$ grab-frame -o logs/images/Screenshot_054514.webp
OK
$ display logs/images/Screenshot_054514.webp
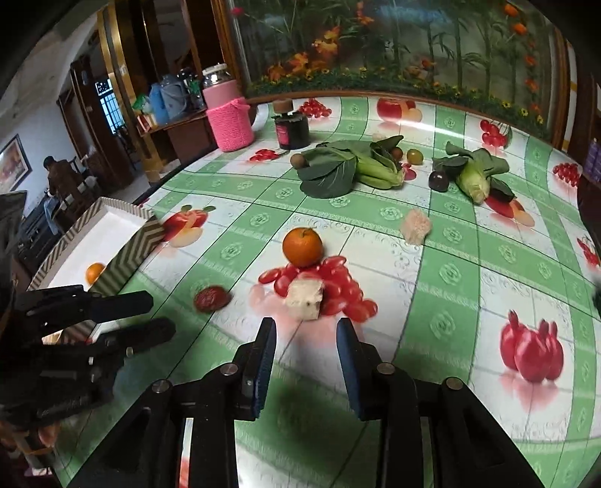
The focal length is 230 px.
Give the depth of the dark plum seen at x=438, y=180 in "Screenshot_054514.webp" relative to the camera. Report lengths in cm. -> Approximately 23.1cm.
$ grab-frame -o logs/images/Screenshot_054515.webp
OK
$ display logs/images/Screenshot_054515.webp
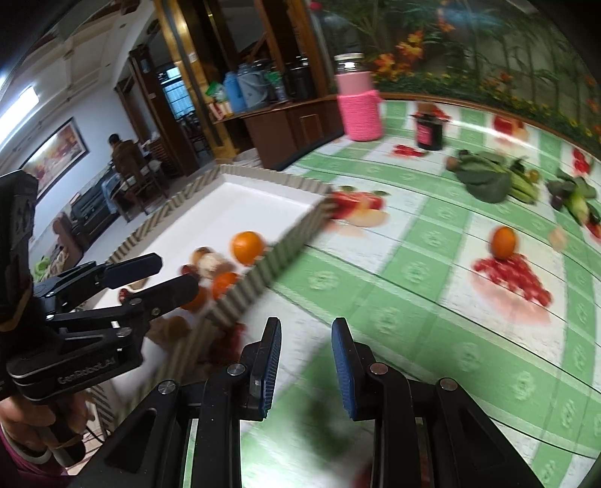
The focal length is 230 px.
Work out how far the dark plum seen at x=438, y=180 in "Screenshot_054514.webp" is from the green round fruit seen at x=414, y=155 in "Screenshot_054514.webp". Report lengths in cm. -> Approximately 7.2cm.
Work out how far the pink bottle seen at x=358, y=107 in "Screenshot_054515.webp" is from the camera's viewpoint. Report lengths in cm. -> Approximately 34.5cm.
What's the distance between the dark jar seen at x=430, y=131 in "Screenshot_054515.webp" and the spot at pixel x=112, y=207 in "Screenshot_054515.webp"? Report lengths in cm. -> Approximately 386.4cm.
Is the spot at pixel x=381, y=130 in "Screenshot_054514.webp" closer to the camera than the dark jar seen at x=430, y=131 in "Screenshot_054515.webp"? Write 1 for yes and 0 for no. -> 0
